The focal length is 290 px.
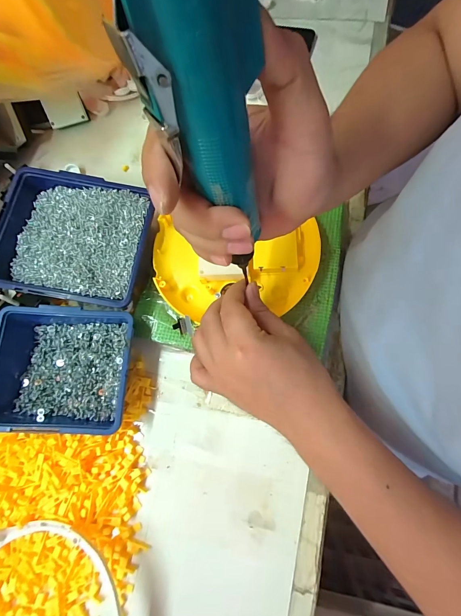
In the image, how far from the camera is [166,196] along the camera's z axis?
5.16 inches

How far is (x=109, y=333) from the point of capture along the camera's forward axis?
0.33 meters

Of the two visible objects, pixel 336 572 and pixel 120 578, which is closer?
pixel 120 578

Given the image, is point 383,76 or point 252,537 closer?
point 383,76

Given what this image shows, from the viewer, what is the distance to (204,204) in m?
0.15

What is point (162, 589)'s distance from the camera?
0.984 feet

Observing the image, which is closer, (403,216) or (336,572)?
(403,216)

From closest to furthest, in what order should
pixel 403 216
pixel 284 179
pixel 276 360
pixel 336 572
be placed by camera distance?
pixel 284 179
pixel 276 360
pixel 403 216
pixel 336 572

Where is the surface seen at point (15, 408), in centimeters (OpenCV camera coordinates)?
(-22.6, 10.3, 31.5)

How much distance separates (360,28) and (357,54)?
45 mm

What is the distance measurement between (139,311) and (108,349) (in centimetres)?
5.4

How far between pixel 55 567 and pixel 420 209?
1.513 feet

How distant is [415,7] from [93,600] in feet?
6.21

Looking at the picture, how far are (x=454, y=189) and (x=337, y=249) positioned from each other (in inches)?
5.51

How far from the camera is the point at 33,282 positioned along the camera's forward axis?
32.1 centimetres

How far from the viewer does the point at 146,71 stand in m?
0.09

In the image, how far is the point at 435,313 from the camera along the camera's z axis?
0.22 metres

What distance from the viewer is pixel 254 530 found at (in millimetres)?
298

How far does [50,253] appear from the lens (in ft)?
1.06

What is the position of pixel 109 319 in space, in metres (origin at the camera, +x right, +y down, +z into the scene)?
(-0.132, 0.010, 0.321)

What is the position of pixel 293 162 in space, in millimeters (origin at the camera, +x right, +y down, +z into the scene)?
(34, -80, 155)

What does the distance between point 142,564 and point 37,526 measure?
110mm

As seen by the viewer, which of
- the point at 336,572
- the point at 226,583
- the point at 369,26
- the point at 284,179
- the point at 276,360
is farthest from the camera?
the point at 336,572
